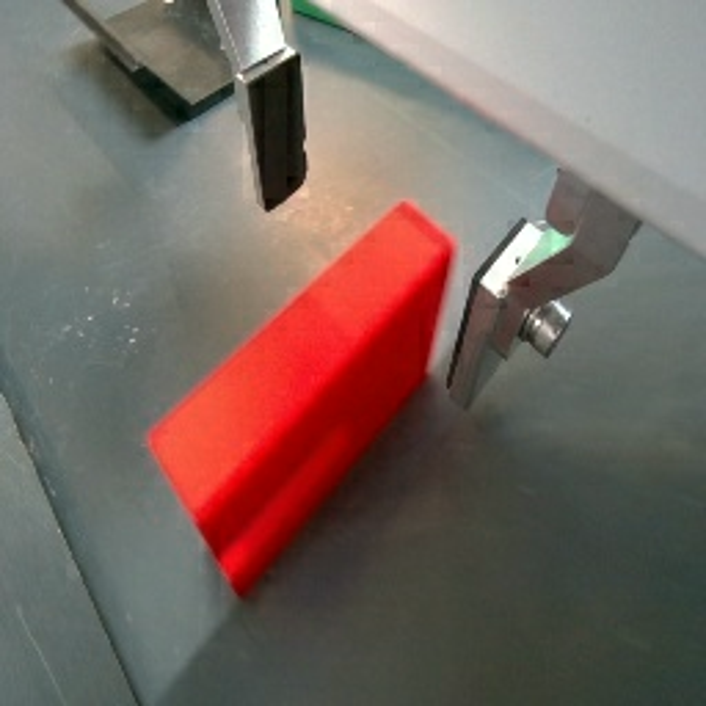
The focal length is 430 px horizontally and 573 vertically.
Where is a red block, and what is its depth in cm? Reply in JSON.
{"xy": [274, 431], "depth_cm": 10.9}
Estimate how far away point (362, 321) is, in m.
0.125
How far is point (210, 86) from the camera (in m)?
0.284
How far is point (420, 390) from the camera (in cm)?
17.8
